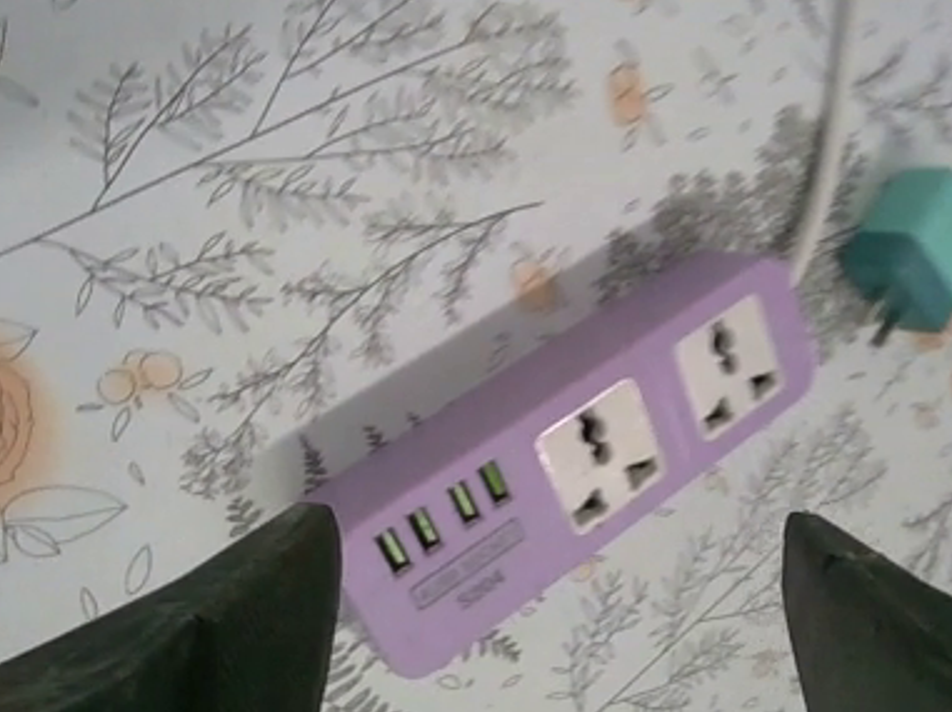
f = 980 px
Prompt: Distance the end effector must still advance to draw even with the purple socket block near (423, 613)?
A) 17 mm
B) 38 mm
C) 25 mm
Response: B

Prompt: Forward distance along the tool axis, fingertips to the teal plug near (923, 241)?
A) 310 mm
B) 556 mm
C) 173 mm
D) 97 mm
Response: C

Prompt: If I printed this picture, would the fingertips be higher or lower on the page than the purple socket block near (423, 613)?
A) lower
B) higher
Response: B

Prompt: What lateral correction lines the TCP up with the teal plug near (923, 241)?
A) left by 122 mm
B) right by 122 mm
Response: B

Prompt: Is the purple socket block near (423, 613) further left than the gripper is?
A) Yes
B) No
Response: A

